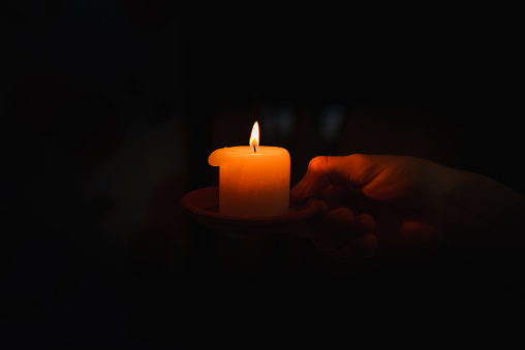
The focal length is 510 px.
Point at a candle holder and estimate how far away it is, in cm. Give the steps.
Pixel: (243, 224)
Edges: (182, 207), (319, 212)
Span in pixels = √((319 - 182)² + (212 - 207)²) = 137 px
Actual span ≈ 11.6 cm
Depth = focal length × actual span / span in pixels = 510 × 11.6 / 137 = 43.2 cm
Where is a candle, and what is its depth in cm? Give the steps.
Pixel: (252, 179)
Edges: (235, 147), (273, 215)
Span in pixels = √((273 - 235)² + (215 - 147)²) = 78 px
Actual span ≈ 7.3 cm
Depth = focal length × actual span / span in pixels = 510 × 7.3 / 78 = 47.7 cm
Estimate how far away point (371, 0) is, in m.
0.626
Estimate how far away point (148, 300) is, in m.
0.641
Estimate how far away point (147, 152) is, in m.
0.597
